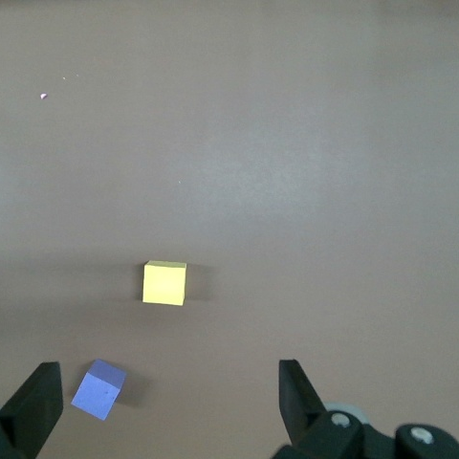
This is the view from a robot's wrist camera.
Question: For reaching the yellow cube seen at (x=164, y=276), does the purple cube seen at (x=98, y=391) go up or down in the picture?
Answer: up

Question: Quick check: is the yellow cube seen at (x=164, y=276) more than 0.1m wide? (yes/no)
Answer: no

Question: Is the purple cube seen at (x=98, y=391) over 0.03m wide? (yes/no)
Answer: yes

